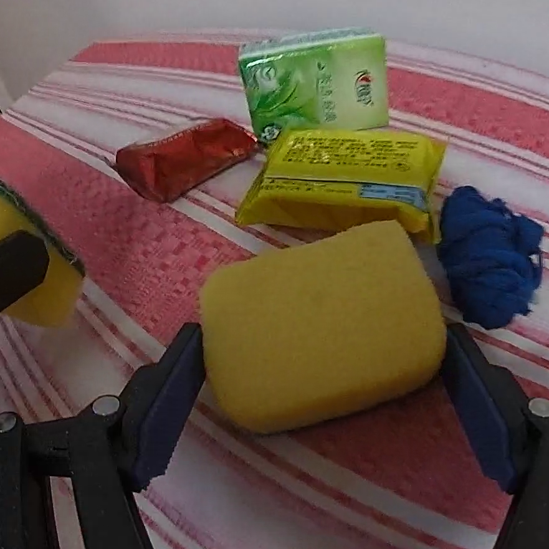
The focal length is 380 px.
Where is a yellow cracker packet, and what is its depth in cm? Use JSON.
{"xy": [318, 179], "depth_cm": 14.8}
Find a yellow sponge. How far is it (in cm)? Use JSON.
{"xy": [329, 328], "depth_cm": 10.2}
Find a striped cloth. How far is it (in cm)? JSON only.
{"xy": [374, 508], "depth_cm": 9.2}
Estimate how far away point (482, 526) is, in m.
0.083
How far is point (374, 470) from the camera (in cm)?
10.0
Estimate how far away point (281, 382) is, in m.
0.096
